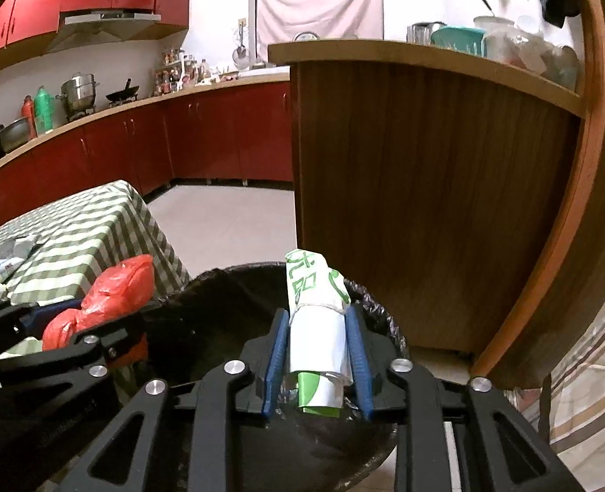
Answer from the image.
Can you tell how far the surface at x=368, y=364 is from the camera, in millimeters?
77 mm

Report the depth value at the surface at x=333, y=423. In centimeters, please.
20.1 cm

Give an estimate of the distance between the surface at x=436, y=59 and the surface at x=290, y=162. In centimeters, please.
141.7 cm

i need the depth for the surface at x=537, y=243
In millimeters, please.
391 mm

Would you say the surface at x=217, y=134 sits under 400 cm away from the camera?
yes

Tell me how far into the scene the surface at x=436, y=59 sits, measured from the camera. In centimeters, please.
28.9 cm

